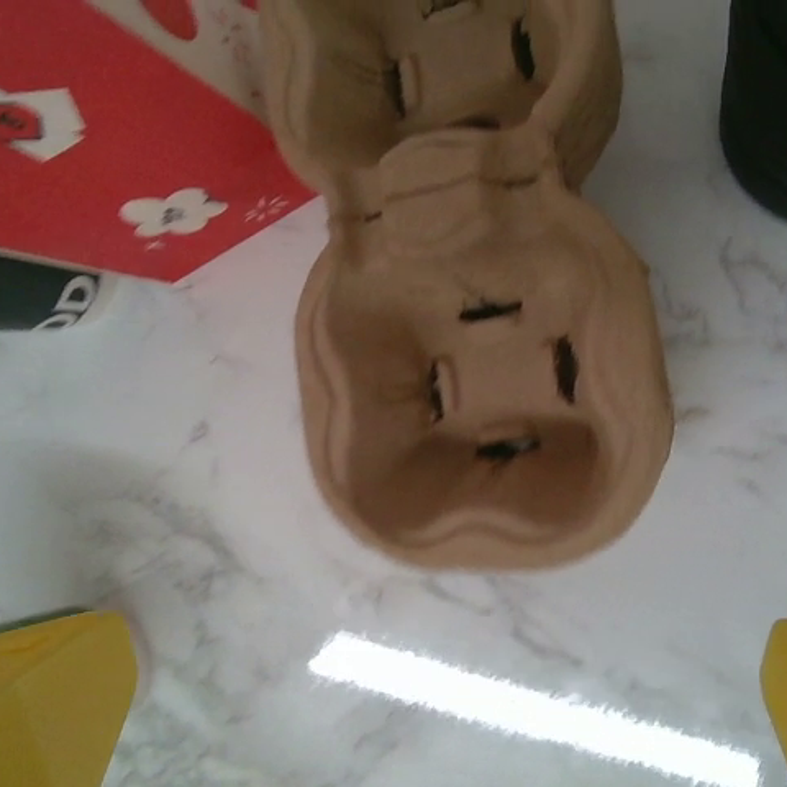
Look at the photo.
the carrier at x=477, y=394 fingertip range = 5 inches
